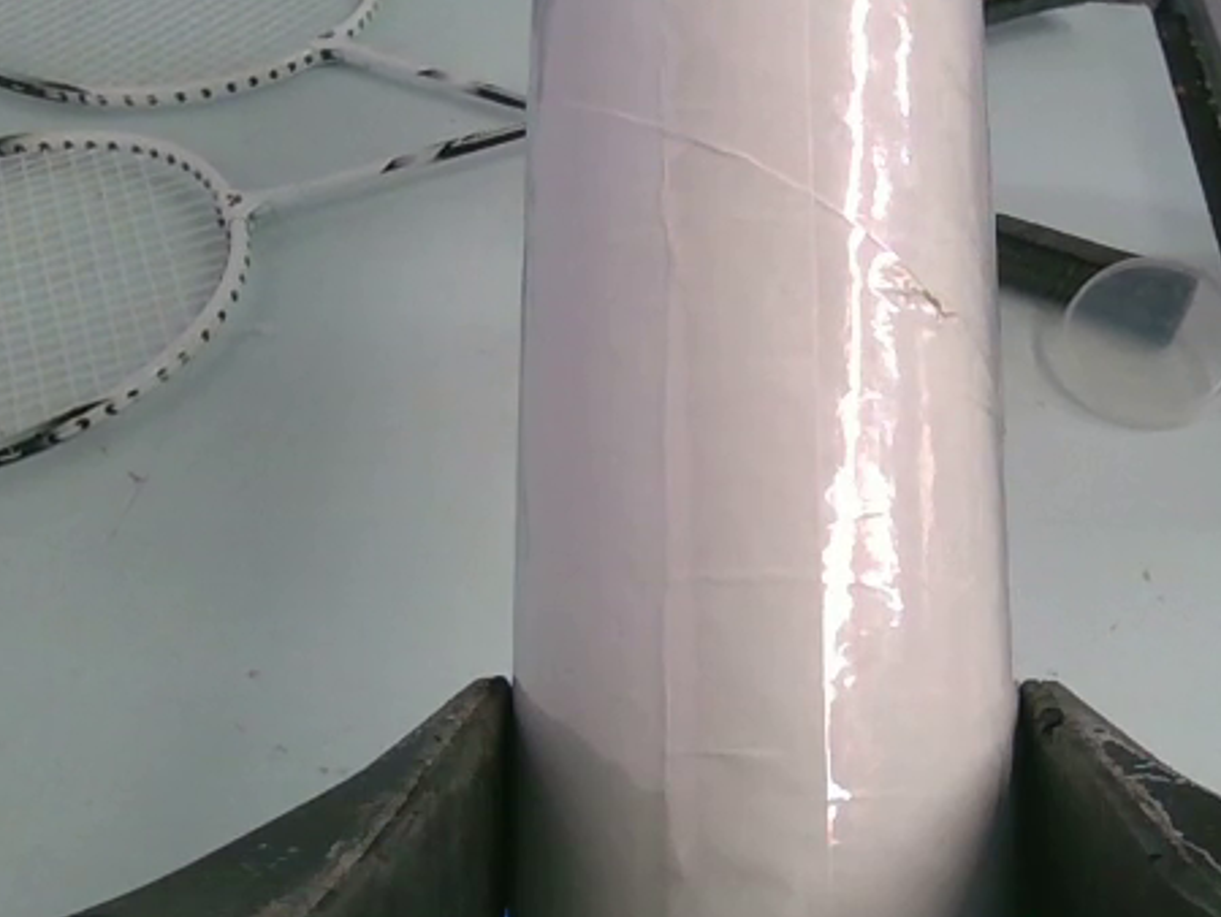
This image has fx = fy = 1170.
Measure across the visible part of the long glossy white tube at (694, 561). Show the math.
Physical size ≈ 5.4 cm
Endpoints: (519, 561), (1002, 561)
Size in the image = 1002 - 519 = 483 px
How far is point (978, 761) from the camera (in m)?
0.122
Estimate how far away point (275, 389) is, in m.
0.420
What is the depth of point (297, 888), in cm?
8.2
